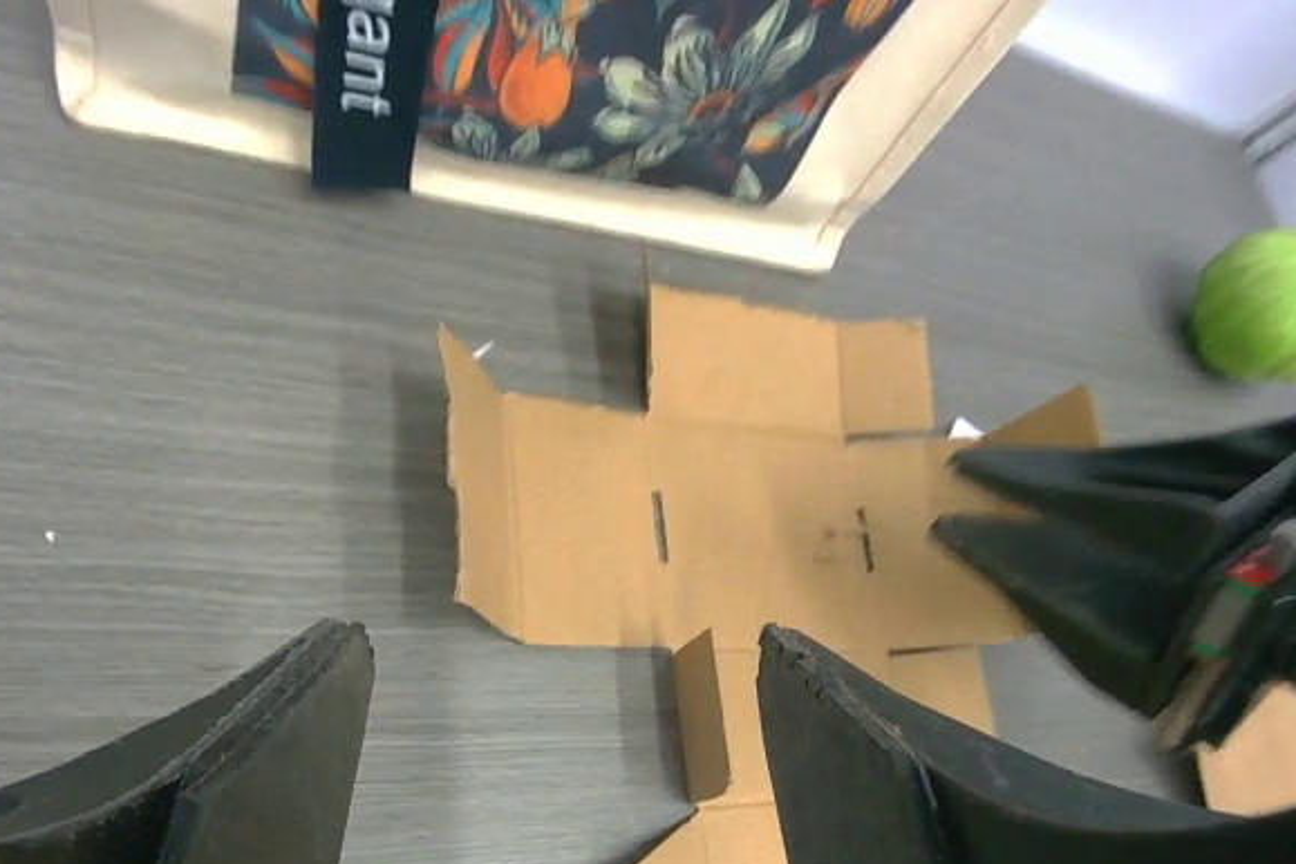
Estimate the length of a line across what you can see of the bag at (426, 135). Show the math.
True size ≈ 31.9 cm
Opposite edges: (142, 135), (932, 135)
Size in pixels = 932 - 142 = 790 px
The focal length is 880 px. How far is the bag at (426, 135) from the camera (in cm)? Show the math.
Depth = focal length × true size / size in pixels = 880 × 31.9 / 790 = 35.5 cm
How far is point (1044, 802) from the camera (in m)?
0.071
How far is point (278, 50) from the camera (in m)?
0.289
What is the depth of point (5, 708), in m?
0.242
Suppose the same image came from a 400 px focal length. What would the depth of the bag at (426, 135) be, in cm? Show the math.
Depth = focal length × true size / size in pixels = 400 × 31.9 / 790 = 16.2 cm
